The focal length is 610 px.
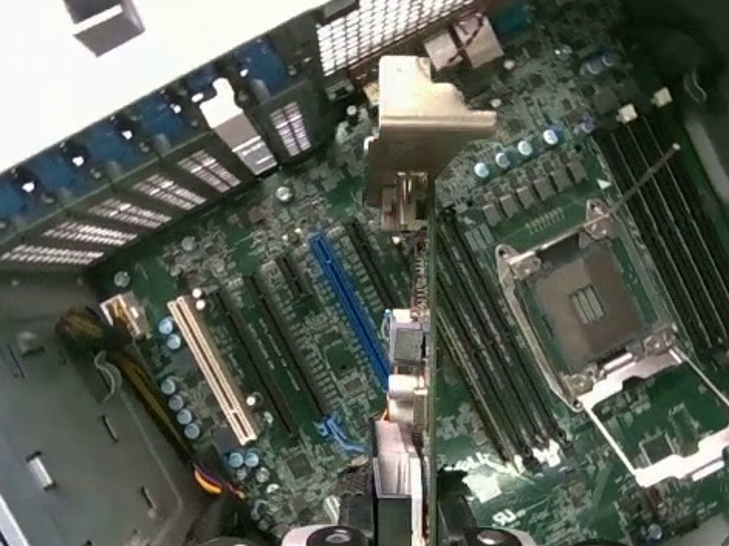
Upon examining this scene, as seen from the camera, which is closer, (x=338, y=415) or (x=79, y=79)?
(x=79, y=79)

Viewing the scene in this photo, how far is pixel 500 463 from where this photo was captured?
33.4cm

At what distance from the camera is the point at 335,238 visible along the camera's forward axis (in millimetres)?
336

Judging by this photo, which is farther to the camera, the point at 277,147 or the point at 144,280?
the point at 144,280

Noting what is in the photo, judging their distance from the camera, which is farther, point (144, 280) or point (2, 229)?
point (144, 280)

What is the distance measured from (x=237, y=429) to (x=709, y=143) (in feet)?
0.976

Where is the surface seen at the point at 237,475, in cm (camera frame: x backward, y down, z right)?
(-32.3, 11.0, -6.9)

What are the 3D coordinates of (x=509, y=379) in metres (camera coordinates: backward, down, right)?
(-0.332, 0.059, 0.080)

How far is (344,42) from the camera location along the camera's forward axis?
26.6 centimetres

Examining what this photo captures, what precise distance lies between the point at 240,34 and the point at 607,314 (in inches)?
9.64

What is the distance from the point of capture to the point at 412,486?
136 millimetres

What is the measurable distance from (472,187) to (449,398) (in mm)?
116

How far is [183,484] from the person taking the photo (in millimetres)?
319

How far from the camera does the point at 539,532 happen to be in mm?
334

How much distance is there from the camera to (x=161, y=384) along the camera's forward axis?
12.84 inches

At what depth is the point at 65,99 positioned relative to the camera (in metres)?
0.185

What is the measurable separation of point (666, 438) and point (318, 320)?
207 mm
